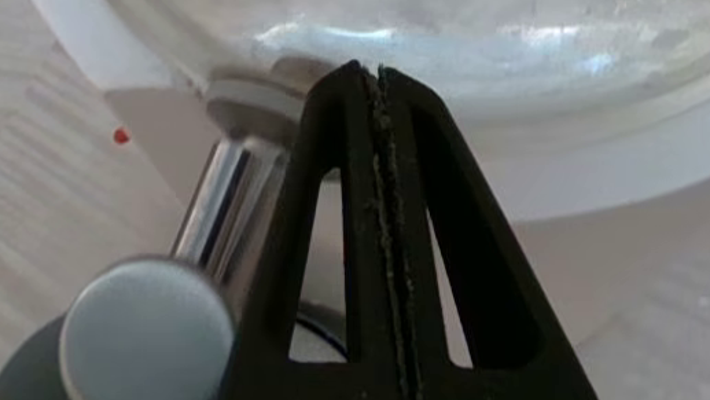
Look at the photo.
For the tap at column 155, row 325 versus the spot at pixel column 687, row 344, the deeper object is the spot at pixel column 687, row 344.
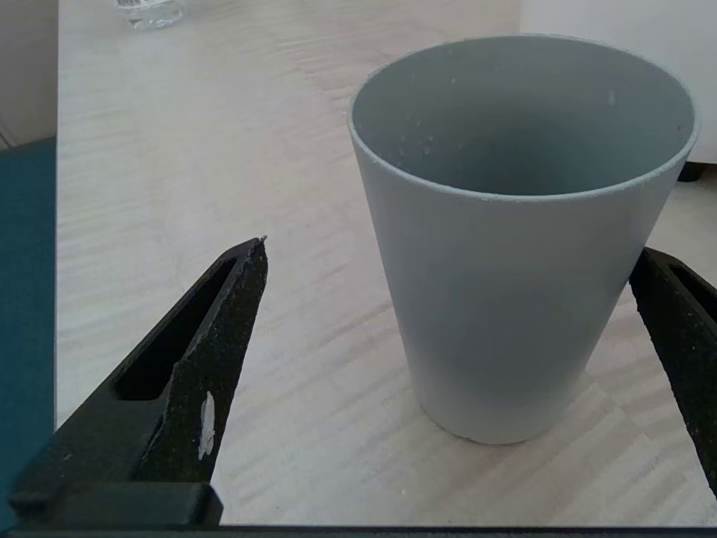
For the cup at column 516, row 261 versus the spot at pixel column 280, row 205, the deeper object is the spot at pixel column 280, row 205.
